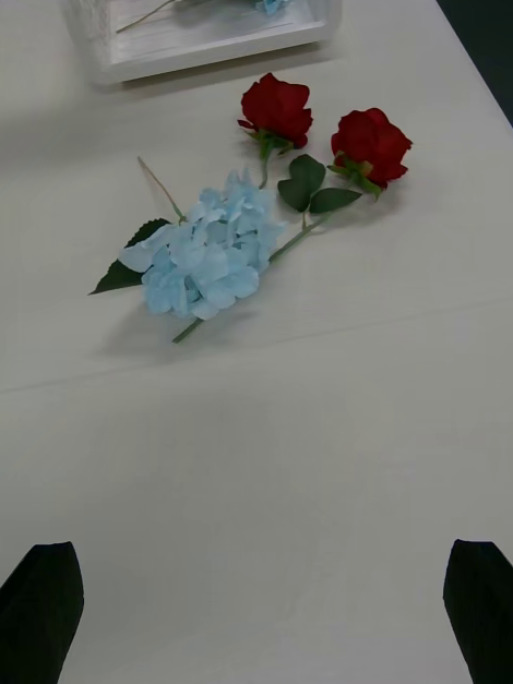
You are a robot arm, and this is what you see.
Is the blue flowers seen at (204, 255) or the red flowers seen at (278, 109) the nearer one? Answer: The blue flowers.
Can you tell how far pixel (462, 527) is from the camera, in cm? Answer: 34.6cm.
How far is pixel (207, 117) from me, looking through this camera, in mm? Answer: 589mm.
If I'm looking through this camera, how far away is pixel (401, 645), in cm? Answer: 31.8cm.
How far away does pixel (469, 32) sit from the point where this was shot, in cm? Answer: 60.9cm.
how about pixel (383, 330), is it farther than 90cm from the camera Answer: Nope.
